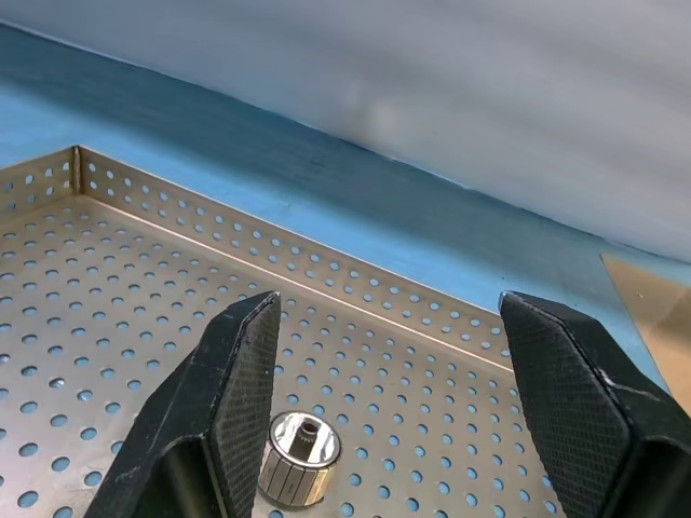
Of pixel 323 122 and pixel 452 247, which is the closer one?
pixel 452 247

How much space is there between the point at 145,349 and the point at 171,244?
98 mm

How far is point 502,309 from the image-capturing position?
0.337 feet

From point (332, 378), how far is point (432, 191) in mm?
341

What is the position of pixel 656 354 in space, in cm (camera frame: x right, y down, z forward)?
(27.7, 8.5, 36.2)

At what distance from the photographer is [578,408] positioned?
0.069 m

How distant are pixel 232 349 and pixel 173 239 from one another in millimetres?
257

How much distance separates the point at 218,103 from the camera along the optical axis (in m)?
0.558

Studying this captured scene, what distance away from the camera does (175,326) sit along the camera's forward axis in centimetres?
24.0

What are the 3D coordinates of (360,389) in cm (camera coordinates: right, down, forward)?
(1.3, 7.6, 24.2)

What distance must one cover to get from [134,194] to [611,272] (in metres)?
0.496

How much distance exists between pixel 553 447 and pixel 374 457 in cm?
15.1

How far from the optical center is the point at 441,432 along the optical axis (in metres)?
0.234

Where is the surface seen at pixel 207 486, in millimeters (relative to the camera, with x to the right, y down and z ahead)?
(-19, 34, 61)

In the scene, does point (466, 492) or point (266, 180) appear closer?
point (466, 492)

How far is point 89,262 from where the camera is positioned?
0.263m

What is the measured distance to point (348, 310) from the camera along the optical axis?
29.5cm

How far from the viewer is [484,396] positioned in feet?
0.863

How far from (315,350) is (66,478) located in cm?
13.5

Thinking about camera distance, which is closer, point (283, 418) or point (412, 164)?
point (283, 418)

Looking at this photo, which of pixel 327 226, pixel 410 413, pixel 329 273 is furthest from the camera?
pixel 327 226

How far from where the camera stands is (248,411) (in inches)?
2.96

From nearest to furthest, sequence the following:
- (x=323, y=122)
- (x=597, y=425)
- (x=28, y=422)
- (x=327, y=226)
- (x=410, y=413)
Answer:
(x=597, y=425)
(x=28, y=422)
(x=410, y=413)
(x=327, y=226)
(x=323, y=122)
